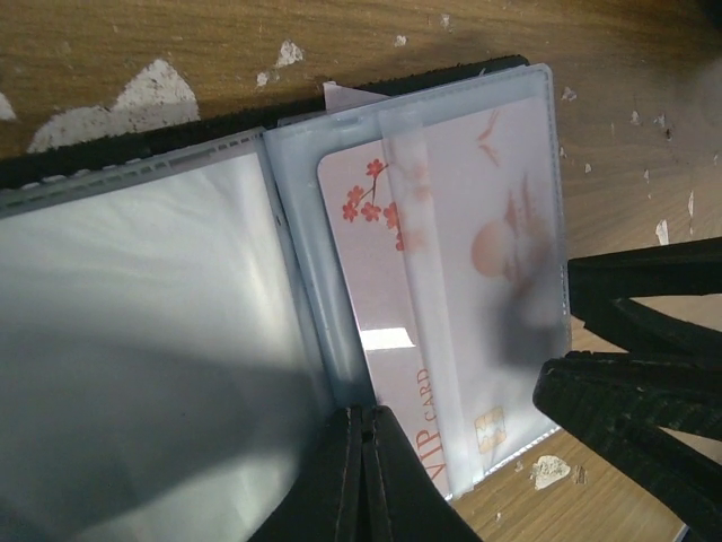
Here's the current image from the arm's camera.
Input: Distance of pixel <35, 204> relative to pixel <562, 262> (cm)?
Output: 10.9 centimeters
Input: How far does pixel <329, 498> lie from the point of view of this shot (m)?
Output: 0.059 meters
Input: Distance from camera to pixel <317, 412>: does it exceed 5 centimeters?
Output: yes
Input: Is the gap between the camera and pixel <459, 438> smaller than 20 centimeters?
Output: yes
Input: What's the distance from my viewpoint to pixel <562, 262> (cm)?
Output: 11.2 centimeters
